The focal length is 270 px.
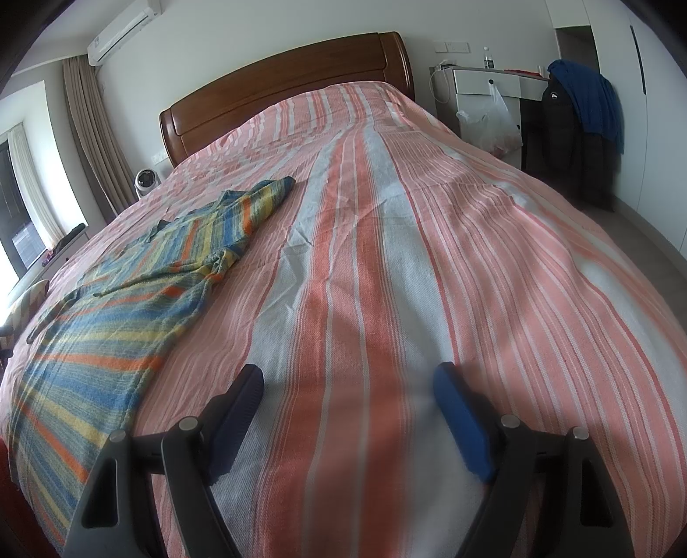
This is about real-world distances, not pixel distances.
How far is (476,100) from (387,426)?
1514mm

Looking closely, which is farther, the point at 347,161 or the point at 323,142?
the point at 323,142

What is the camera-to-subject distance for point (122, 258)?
1.087 feet

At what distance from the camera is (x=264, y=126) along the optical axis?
1.237 metres

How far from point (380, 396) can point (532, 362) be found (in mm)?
61

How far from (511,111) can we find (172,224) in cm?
158.2

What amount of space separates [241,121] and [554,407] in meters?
1.865

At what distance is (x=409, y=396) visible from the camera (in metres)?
0.088

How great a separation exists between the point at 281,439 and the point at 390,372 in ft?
0.158

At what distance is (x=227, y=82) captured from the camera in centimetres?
130.7

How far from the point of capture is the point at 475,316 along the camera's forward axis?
10.6 centimetres

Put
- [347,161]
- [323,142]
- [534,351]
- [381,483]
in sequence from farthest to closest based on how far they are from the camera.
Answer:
[323,142] > [347,161] > [534,351] > [381,483]

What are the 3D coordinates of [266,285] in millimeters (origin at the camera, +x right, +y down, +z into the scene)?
(-48, 4, 166)

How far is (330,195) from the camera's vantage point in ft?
0.819

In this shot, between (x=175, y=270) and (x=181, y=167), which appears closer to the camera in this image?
(x=175, y=270)

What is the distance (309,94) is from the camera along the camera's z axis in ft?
3.983

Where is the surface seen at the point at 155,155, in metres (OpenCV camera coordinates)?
(-1.586, -1.080, 1.721)

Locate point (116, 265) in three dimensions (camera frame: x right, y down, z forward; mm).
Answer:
(-357, -29, 316)

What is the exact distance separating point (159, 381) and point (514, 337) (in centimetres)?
17.5

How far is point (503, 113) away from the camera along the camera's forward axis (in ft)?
3.358

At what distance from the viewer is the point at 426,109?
1.461m

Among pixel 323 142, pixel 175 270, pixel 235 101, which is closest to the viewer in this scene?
pixel 175 270

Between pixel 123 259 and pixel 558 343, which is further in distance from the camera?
pixel 123 259
